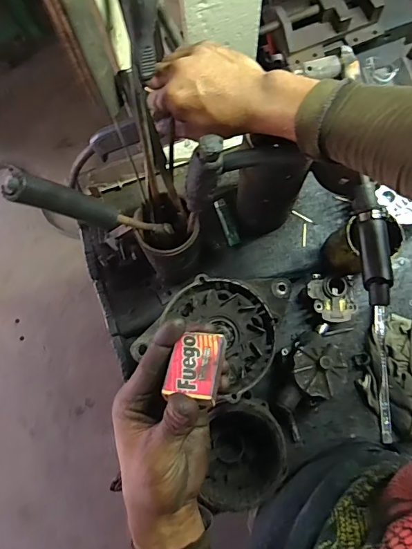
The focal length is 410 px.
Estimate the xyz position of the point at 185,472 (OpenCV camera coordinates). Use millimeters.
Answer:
(-15, 148, 308)

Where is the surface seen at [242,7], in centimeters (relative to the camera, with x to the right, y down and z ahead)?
(5.8, -42.1, 64.9)

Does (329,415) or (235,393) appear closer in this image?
(235,393)

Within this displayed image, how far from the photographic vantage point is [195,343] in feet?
1.025

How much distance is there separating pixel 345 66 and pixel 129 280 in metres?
0.423

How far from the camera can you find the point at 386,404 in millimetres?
612

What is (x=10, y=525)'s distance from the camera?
139.4 centimetres

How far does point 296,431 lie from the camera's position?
0.617 meters

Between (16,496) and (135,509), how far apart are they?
1374mm

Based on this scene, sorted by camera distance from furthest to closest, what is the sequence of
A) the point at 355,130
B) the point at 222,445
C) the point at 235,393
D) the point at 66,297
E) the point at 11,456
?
the point at 66,297 > the point at 11,456 > the point at 222,445 > the point at 235,393 > the point at 355,130

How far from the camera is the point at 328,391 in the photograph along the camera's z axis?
1.897ft

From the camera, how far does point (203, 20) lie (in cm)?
64.2

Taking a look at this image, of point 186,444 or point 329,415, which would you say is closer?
point 186,444

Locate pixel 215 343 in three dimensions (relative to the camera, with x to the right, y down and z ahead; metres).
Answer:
(0.007, 0.052, 0.308)

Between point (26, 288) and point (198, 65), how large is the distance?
4.746ft

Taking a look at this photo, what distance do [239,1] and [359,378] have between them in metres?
0.608

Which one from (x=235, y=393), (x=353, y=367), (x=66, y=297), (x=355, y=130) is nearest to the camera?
(x=355, y=130)

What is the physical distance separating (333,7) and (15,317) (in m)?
1.421

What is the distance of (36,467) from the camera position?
142.7 centimetres

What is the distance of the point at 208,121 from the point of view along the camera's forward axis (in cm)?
38.1

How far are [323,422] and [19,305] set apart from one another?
1.326m

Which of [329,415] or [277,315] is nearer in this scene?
[277,315]

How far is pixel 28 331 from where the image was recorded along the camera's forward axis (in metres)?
1.553
